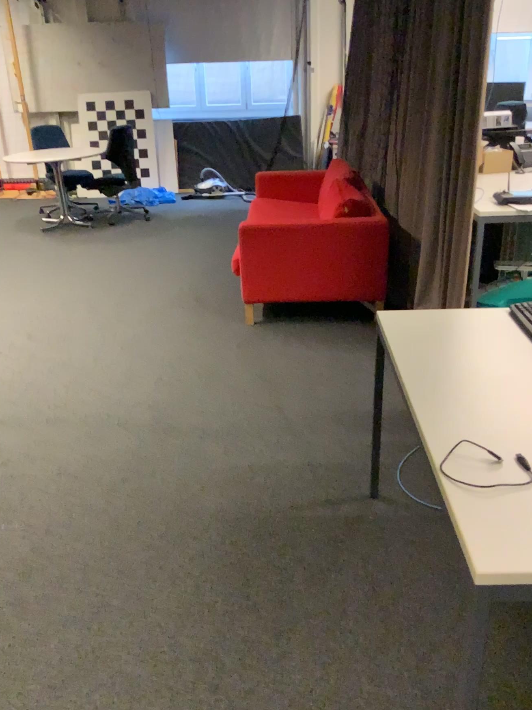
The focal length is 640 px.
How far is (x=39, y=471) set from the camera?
2604mm

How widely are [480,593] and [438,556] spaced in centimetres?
106

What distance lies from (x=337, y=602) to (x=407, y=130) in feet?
9.12

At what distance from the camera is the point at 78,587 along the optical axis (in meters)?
2.02

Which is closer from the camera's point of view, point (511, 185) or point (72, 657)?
point (72, 657)

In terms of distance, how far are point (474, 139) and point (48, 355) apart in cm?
250

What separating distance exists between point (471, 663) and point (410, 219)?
305cm

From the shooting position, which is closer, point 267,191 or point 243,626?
point 243,626

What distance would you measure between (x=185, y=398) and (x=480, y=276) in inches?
83.2

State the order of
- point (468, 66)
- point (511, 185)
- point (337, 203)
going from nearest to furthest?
point (468, 66), point (511, 185), point (337, 203)

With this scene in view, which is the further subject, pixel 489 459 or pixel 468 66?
pixel 468 66

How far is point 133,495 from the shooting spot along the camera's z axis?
8.01 feet

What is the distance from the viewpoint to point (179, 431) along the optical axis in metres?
2.85

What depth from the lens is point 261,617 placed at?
6.18 ft

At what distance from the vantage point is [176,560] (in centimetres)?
212

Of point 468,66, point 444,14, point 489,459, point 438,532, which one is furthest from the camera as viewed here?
point 444,14

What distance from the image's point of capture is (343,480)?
97.7 inches

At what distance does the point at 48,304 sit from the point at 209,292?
1117 mm

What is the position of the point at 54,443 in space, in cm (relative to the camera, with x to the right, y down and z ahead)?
(-91, 38, 279)

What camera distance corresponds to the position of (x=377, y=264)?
12.7ft

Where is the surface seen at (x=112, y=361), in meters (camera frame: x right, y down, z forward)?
(-0.84, 0.04, 3.55)

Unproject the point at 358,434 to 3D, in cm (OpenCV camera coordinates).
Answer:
(40, 35, 279)

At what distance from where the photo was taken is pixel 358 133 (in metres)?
4.10
